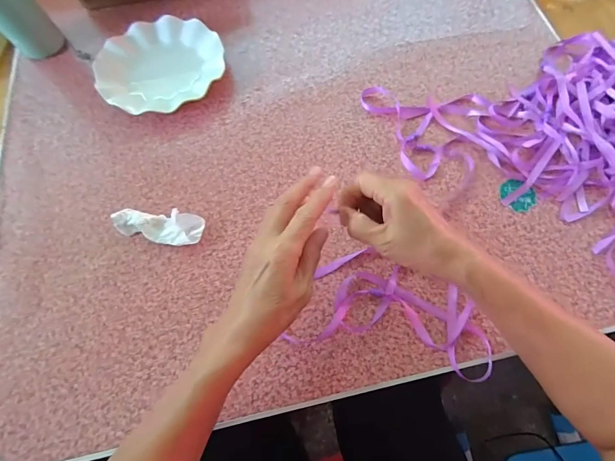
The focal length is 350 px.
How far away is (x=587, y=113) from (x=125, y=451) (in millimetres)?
626

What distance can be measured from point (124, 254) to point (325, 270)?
244 mm

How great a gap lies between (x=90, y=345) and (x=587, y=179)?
62.2cm

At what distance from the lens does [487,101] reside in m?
0.476

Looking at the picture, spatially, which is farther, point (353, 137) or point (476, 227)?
point (353, 137)

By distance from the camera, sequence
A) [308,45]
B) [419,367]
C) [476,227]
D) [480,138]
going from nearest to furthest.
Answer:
[419,367] → [476,227] → [480,138] → [308,45]

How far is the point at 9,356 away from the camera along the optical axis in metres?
0.404

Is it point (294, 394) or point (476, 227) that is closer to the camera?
point (294, 394)

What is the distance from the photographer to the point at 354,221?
1.057 ft

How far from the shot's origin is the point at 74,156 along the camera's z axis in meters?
0.497

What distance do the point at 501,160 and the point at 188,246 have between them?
416mm

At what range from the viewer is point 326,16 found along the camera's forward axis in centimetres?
57.0

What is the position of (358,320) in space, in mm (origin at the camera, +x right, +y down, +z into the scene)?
(58, 101, 385)

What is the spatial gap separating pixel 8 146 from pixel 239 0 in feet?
1.337

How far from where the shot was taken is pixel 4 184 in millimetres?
488

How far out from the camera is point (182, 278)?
1.390ft

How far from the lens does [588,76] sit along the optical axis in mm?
463

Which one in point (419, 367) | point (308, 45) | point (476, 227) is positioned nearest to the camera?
point (419, 367)

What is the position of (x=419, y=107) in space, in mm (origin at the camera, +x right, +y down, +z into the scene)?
(158, -173, 479)

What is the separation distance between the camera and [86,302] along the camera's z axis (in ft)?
1.385

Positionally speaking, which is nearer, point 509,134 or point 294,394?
point 294,394

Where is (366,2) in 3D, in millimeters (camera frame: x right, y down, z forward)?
(100, -381, 577)

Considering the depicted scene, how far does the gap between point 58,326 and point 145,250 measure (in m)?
0.119
